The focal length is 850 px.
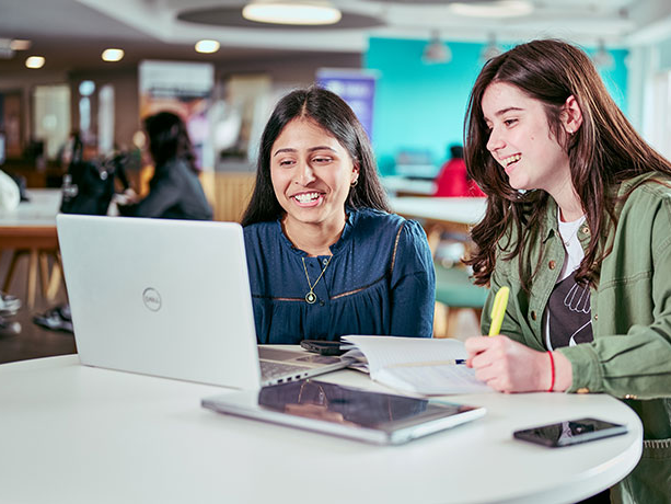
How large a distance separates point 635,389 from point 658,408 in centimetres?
17

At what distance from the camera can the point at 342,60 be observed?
12.5 meters

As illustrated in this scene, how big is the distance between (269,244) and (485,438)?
1023 millimetres

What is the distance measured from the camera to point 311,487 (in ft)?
3.00

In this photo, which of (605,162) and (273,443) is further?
(605,162)

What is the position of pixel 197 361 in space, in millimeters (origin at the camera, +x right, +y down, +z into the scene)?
(-211, 167, 1309)

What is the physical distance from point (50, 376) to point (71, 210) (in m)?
3.26

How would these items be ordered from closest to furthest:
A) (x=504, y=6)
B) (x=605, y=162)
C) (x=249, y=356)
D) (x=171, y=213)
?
(x=249, y=356) < (x=605, y=162) < (x=171, y=213) < (x=504, y=6)

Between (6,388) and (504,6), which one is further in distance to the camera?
(504,6)

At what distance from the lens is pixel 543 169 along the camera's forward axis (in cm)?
157

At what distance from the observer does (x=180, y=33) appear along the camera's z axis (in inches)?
445

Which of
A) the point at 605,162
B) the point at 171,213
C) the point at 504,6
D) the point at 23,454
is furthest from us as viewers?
the point at 504,6

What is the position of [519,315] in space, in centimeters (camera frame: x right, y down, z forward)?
(37, 13, 170)

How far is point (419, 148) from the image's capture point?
13.4 m

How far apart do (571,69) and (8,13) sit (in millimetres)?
8737

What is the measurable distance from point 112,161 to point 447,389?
12.6 ft

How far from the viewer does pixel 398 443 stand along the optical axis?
3.40 ft

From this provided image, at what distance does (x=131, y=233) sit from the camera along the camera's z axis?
1.28 m

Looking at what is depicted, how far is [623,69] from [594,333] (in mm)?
12789

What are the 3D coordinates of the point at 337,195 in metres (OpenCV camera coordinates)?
(0.01, -0.13, 1.96)

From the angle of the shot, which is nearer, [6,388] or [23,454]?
[23,454]

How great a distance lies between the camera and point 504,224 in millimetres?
1812

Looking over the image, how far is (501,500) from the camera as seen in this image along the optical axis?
2.85 feet
